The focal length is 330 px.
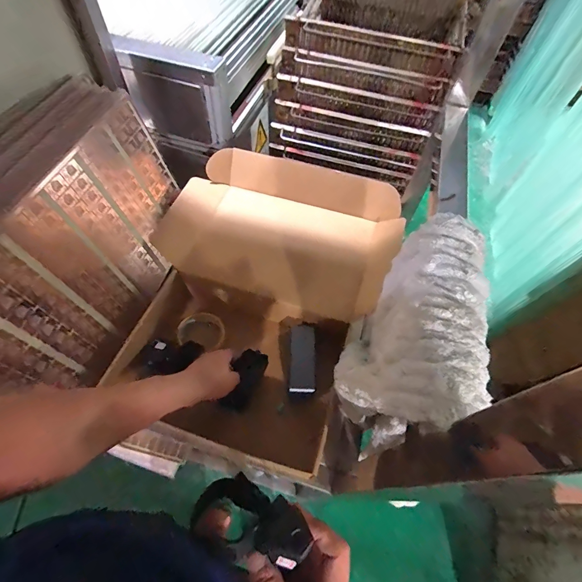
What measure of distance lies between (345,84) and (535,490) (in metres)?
1.306

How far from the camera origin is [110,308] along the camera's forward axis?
605mm

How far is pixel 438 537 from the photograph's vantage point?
1204 millimetres

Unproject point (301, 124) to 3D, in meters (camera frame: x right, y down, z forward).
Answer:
(0.028, -0.433, 0.864)

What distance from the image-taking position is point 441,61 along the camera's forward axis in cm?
72.8

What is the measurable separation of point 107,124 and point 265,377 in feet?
1.669

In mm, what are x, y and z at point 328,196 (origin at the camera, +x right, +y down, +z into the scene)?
(84, -212, 744)

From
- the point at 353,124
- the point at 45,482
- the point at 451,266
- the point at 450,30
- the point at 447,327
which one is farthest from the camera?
the point at 450,30

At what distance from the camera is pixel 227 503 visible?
31.8cm

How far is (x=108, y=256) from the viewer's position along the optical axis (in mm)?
578

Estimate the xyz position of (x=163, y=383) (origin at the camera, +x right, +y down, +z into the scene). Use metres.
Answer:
(-0.174, 0.126, 0.452)

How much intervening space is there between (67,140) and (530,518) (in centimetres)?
151.1

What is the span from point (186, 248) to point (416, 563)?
1324mm

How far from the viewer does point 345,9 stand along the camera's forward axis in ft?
3.333

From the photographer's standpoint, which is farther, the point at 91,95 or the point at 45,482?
the point at 91,95

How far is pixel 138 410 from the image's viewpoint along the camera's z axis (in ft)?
1.370

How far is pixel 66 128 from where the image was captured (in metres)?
0.520

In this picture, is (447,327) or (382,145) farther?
(382,145)

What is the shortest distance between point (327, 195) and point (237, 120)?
14.83 inches

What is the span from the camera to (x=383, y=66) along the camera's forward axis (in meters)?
0.759

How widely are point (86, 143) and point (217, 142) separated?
0.351 metres

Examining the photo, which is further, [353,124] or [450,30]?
[450,30]

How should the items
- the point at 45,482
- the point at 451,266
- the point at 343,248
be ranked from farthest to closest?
the point at 343,248 > the point at 45,482 > the point at 451,266
